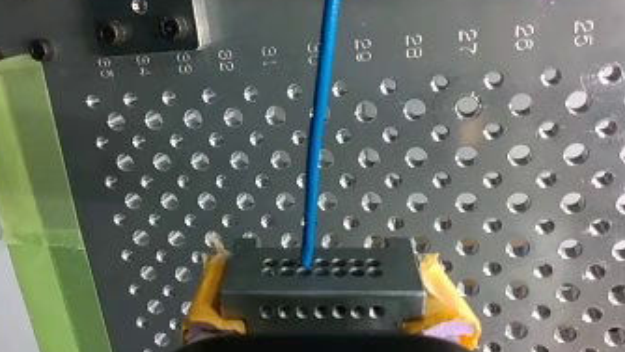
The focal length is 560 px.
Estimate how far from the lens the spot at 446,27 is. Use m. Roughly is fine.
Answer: 0.22 m
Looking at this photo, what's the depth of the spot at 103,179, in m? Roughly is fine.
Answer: 0.28 m
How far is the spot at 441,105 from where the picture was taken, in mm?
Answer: 225 mm
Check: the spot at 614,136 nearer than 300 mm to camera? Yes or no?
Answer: Yes
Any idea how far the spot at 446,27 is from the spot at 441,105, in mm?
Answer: 30 mm
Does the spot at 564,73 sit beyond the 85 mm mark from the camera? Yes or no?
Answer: Yes
